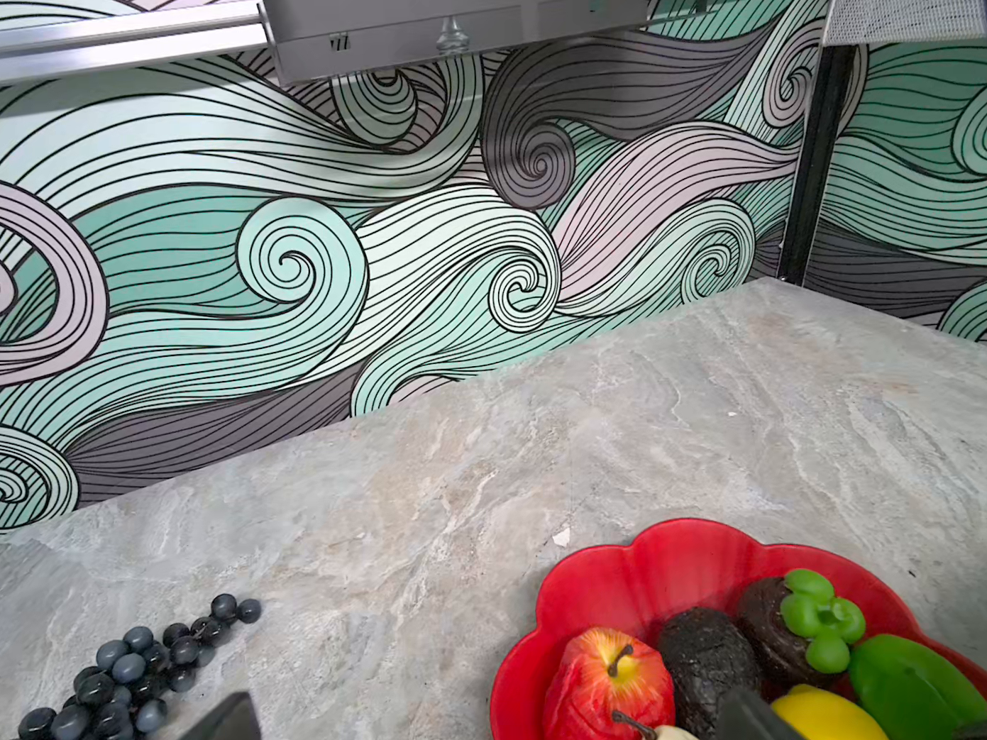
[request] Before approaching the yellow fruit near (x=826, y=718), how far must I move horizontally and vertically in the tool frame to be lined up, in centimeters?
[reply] right: 16.4 cm; down: 12.6 cm
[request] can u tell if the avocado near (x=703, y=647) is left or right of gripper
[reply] right
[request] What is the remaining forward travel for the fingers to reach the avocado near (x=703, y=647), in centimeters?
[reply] 12.7 cm
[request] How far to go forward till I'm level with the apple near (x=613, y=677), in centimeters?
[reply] 10.5 cm
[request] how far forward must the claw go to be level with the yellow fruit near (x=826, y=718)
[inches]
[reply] 3.3 in
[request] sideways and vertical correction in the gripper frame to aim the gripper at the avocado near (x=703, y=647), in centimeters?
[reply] right: 12.3 cm; down: 13.1 cm
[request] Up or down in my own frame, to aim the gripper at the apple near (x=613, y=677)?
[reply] down
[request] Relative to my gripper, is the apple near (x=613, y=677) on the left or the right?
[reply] right
